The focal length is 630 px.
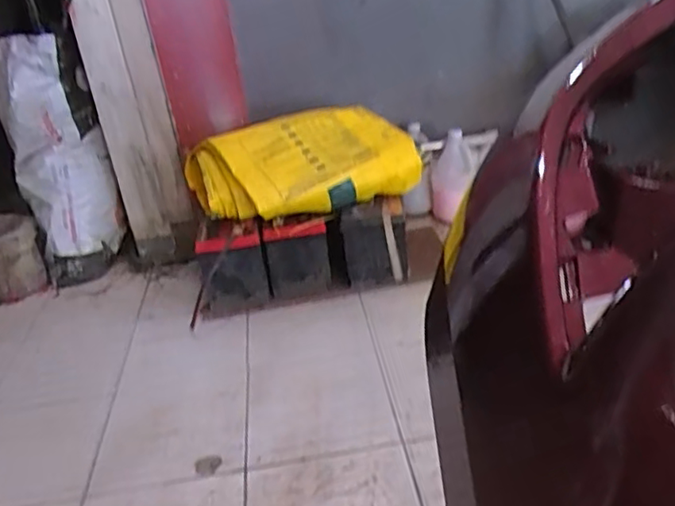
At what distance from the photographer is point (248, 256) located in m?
1.560

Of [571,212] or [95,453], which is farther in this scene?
[95,453]

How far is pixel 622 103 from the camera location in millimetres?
491

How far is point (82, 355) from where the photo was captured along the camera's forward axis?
1.567 m

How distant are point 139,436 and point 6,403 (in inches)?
14.86

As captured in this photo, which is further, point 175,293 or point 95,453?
point 175,293

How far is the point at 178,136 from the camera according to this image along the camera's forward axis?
169.0 centimetres

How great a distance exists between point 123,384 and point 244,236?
43.5 centimetres

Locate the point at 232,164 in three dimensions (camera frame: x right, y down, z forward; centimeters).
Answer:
(-25.0, -20.9, 149.5)

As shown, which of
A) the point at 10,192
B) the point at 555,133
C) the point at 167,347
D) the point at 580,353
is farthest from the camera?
the point at 10,192

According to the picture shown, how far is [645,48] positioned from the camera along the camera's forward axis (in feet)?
1.595

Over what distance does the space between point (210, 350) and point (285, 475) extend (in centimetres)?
42.7

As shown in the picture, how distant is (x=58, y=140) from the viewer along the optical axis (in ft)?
5.369

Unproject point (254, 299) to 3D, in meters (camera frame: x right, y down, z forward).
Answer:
(-0.206, 0.114, 1.566)

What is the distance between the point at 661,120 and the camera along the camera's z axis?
1.663 feet

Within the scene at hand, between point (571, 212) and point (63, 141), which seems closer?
point (571, 212)

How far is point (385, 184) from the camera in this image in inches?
61.85

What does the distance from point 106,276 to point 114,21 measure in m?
0.680

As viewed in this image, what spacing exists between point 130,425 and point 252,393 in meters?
0.258

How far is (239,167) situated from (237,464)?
0.691 metres

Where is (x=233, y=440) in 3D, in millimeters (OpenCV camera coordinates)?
(-199, 357, 1204)

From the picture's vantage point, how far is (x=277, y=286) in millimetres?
1605

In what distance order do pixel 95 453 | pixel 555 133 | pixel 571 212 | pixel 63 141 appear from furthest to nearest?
pixel 63 141, pixel 95 453, pixel 555 133, pixel 571 212
